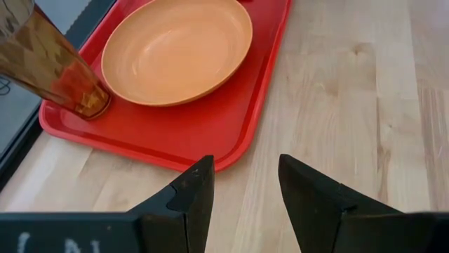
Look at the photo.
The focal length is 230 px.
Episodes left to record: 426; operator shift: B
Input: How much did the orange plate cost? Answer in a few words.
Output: Can't tell from the photo.
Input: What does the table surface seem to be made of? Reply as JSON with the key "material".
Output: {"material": "wood"}
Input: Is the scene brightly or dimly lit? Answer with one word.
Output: Brightly
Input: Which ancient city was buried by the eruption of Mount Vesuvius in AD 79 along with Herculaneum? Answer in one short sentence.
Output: Pompeii was buried by that eruption.
Input: Is 10 centimetres more than the distance from the fingertips to the tray at pixel column 210, row 133?
Output: Nope.
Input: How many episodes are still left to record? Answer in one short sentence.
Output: There are 426 episodes left to record.
